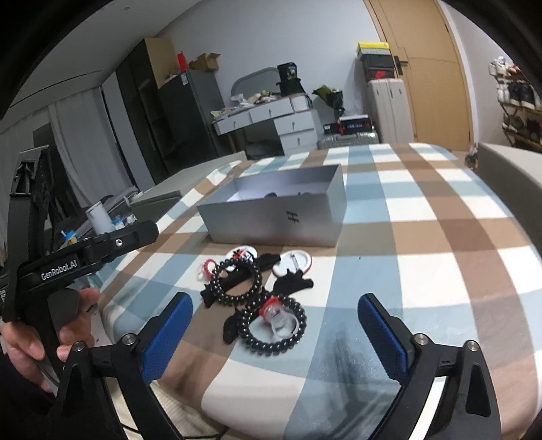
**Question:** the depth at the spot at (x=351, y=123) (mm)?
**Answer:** I'd estimate 1258 mm.

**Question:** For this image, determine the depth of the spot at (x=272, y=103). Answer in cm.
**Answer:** 152.8 cm from the camera.

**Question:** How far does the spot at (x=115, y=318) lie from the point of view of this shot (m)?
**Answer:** The depth is 0.210 m.

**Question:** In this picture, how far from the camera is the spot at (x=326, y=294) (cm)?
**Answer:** 17.2 cm.

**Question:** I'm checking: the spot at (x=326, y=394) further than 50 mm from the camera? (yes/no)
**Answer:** Yes.

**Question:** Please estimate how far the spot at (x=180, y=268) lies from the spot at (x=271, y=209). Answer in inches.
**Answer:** Around 6.2 in.

